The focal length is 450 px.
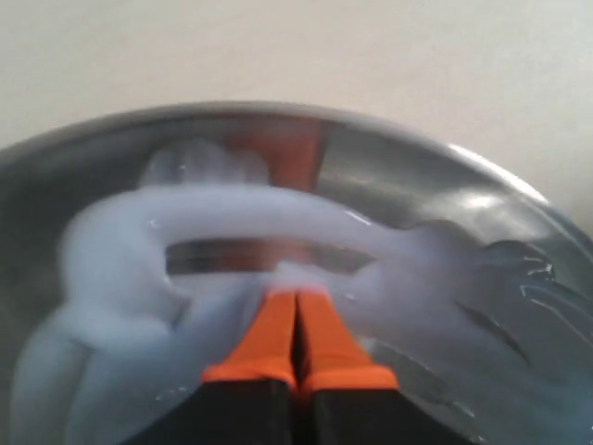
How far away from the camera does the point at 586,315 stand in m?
0.134

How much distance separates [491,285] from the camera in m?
0.130

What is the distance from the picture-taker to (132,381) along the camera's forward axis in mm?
119

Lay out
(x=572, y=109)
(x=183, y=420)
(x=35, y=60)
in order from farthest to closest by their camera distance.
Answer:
(x=572, y=109) > (x=35, y=60) > (x=183, y=420)

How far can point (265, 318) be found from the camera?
98 mm

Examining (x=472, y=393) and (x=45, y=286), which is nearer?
(x=45, y=286)

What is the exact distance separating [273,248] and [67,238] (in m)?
0.050

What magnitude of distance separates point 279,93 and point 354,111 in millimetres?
20

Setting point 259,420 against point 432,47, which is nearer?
point 259,420

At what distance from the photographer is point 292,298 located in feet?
0.359

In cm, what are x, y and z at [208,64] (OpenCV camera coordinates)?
(-2.2, -3.4, 11.4)

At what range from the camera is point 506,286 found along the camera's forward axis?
13.0 centimetres

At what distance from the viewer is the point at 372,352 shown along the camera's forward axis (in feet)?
0.417

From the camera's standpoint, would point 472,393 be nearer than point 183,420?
No

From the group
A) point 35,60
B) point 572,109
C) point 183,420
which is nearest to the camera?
point 183,420

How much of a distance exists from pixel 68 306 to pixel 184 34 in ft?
0.238

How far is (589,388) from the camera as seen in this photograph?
5.40 inches

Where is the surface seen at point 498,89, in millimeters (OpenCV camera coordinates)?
(55, -31, 126)

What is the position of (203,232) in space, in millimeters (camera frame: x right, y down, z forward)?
(-23, 8, 116)

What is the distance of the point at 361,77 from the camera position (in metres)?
0.120

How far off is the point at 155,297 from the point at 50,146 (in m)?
0.044

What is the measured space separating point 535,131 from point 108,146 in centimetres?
11.3

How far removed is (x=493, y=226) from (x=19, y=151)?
4.83 inches
